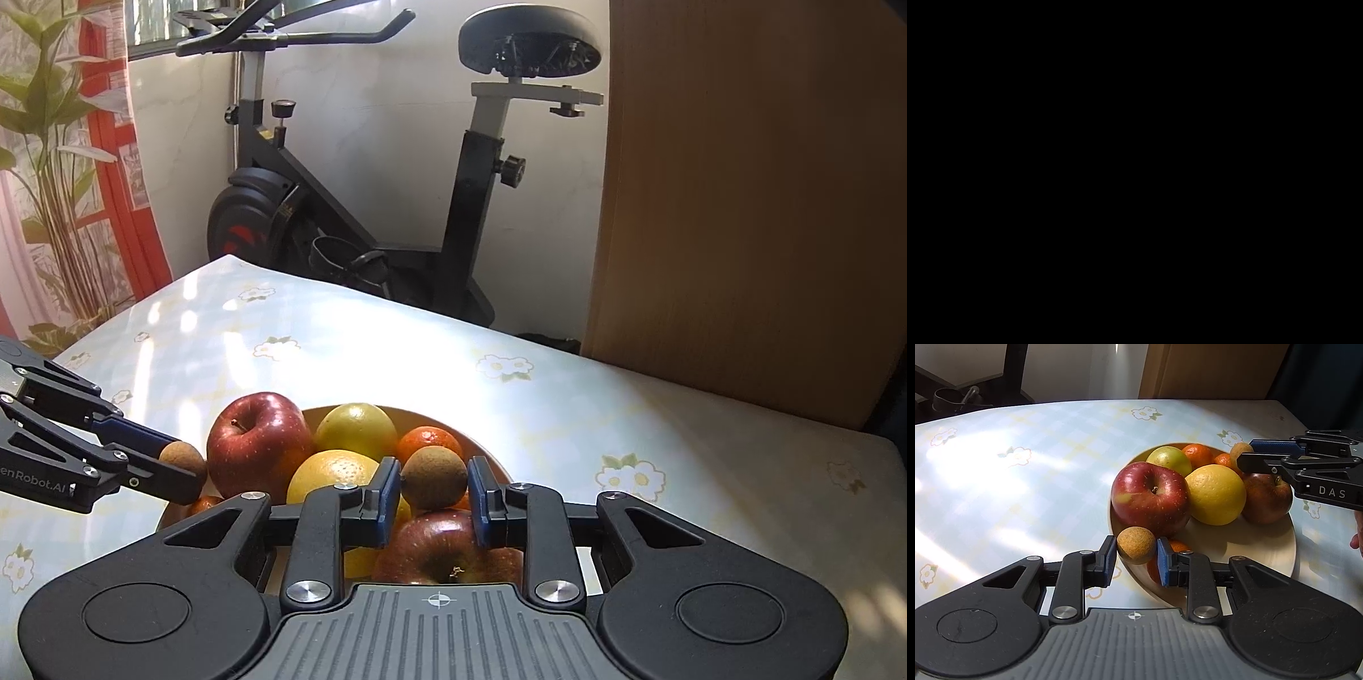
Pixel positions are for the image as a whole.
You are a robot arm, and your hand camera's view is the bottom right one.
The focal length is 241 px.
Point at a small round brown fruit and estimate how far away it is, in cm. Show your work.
Position in the image: (1136, 545)
Opposite edges: (1136, 526), (1136, 565)
Size in the image = 565 - 526 = 39 px
Physical size: about 2.5 cm
Distance = focal length * physical size / size in the image = 241 * 2.5 / 39 = 15.4 cm
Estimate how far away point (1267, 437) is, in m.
0.382
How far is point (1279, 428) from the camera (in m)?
0.415
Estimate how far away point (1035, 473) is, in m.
0.249
